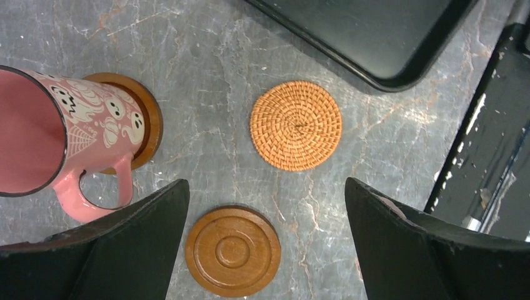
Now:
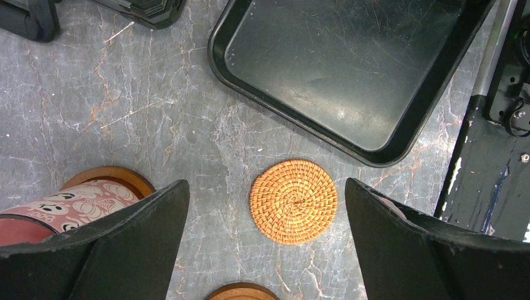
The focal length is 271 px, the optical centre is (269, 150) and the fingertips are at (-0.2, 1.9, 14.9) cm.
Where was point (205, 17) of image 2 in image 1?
out of view
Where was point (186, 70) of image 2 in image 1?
out of view
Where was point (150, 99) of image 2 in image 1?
[156, 8]
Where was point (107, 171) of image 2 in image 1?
[111, 77]
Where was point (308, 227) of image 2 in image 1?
[308, 154]
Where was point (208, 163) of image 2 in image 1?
[210, 78]
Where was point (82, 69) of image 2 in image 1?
out of view
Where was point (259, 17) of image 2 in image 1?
out of view
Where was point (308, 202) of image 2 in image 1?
[310, 127]
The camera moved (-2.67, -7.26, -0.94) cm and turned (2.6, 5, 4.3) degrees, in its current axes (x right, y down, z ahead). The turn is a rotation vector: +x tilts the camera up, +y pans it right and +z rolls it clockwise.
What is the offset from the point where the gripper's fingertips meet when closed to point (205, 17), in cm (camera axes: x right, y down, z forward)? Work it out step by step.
Same point in image 1: out of view, so can't triangulate
Depth by eye: about 28.5 cm
Right of the camera: about -6.7 cm
Down from the camera: about -14.2 cm
Offset = (right, down, depth) - fingertips = (-6.7, -14.2, 28.5) - (-0.2, 1.9, 14.9) = (-6.5, -16.1, 13.6) cm
Between the fingers? no
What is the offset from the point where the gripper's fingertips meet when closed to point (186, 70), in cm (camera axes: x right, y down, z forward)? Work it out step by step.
Same point in image 1: out of view, so can't triangulate
Depth by eye: about 28.8 cm
Right of the camera = (x - centre x) * depth / focal length = (186 - 269) * 28.8 / 271 = -8.8 cm
Down from the camera = (y - centre y) * depth / focal length = (70 - 150) * 28.8 / 271 = -8.5 cm
Offset = (right, down, depth) - fingertips = (-8.8, -8.5, 28.8) - (-0.2, 1.9, 14.9) = (-8.6, -10.4, 13.9) cm
Between the fingers? no
